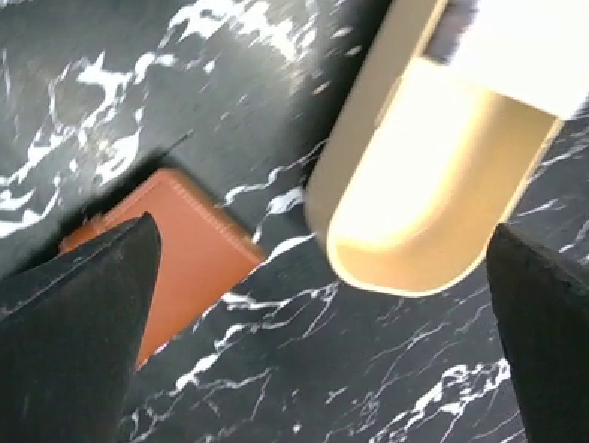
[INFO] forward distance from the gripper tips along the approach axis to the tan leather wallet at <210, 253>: 0.069 metres
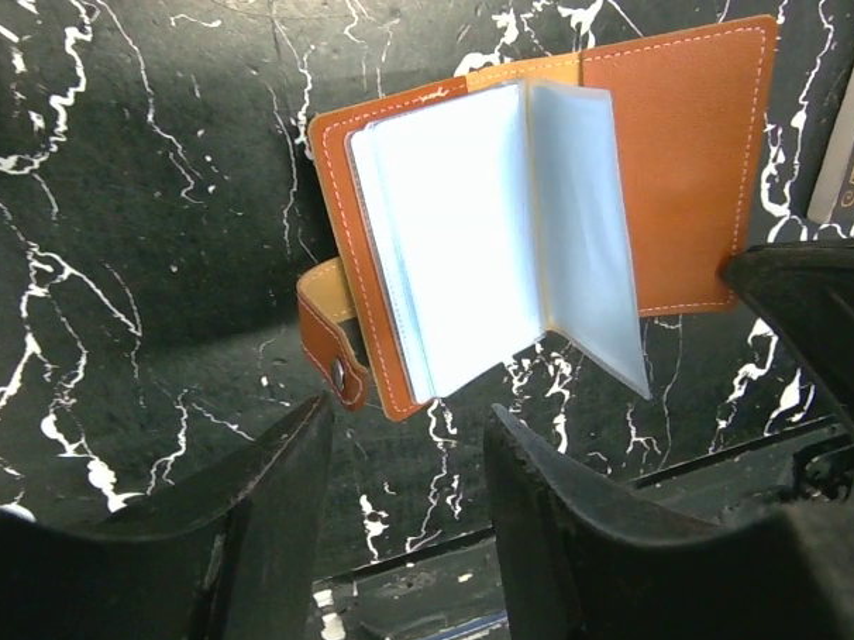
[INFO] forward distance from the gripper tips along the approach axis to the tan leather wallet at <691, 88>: 0.093 metres
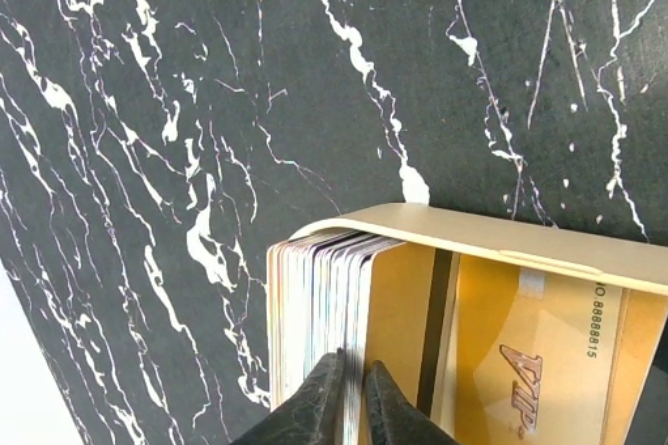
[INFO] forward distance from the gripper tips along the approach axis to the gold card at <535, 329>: 0.016 metres
